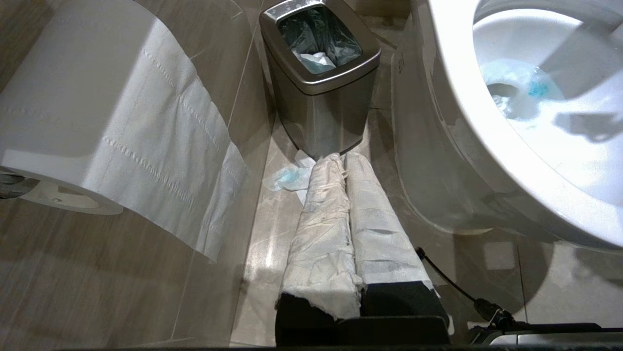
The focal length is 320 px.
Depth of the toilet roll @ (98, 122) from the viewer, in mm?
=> 143mm.
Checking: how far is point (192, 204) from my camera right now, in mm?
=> 231mm.
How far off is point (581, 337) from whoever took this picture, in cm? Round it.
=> 42cm.
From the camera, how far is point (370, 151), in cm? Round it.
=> 84cm.
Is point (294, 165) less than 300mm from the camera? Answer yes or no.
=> No.
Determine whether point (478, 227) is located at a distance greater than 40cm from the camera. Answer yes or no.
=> Yes.
